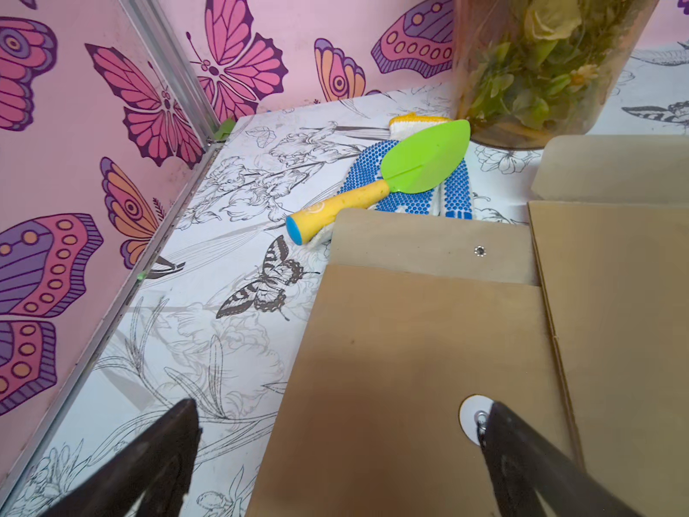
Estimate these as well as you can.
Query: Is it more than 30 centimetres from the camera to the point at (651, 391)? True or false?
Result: false
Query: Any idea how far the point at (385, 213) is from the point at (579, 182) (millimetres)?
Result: I get 144 millimetres.
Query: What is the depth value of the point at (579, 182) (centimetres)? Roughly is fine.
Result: About 22 centimetres.
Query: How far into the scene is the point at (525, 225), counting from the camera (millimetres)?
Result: Approximately 223 millimetres.
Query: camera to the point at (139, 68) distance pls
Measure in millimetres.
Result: It's 393 millimetres away.
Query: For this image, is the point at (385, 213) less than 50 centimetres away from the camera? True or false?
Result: true
